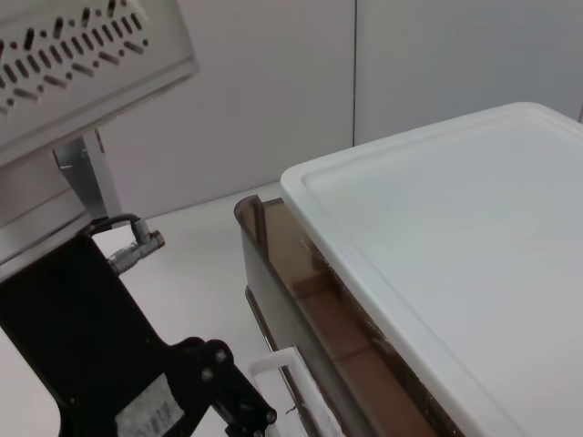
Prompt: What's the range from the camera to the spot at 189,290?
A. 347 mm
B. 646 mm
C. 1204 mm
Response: B.

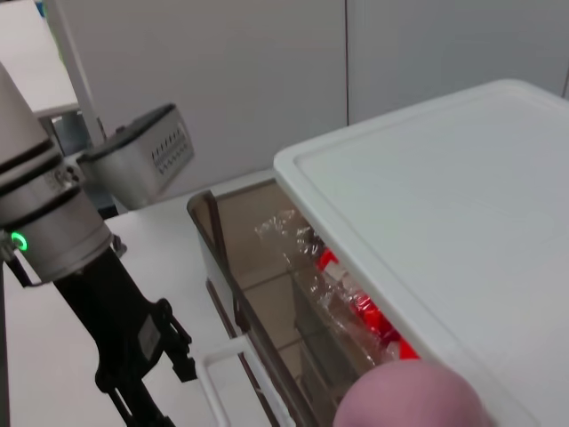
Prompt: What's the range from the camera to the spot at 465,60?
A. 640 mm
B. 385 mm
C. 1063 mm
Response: A.

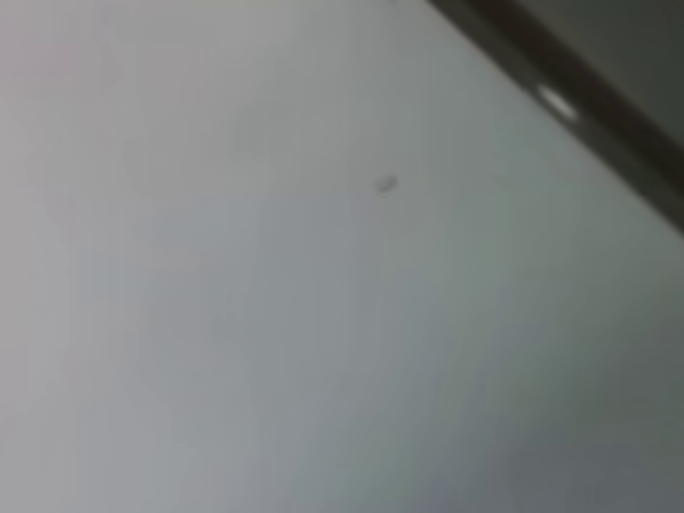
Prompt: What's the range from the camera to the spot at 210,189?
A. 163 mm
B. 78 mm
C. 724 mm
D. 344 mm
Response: D.

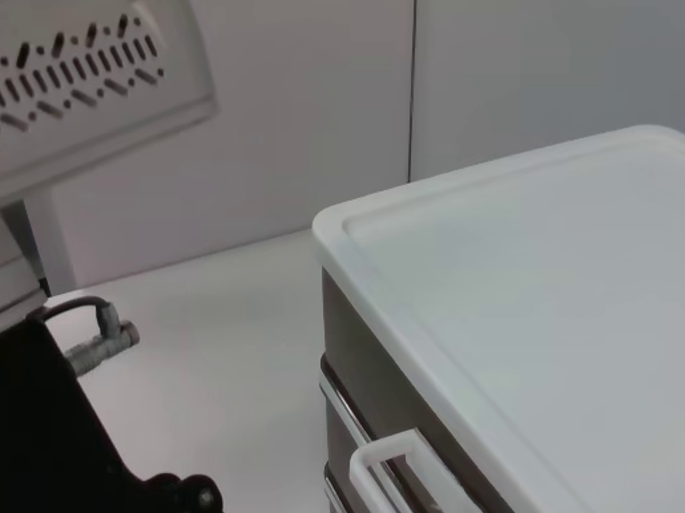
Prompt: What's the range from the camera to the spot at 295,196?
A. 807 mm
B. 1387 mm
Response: A.

